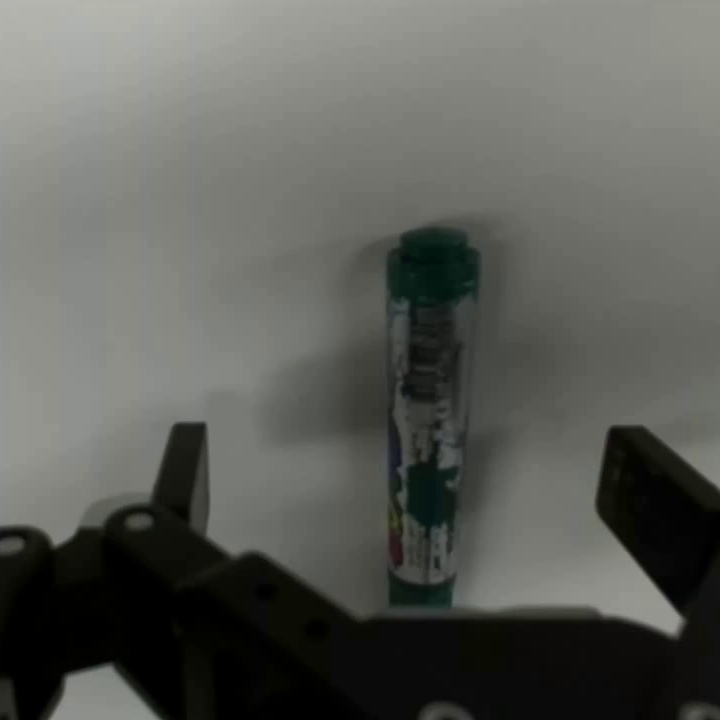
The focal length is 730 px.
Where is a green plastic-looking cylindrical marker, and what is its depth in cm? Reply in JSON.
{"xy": [433, 263], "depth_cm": 15.0}
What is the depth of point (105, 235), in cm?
16.6
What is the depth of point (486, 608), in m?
0.206
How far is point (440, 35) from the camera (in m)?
0.149
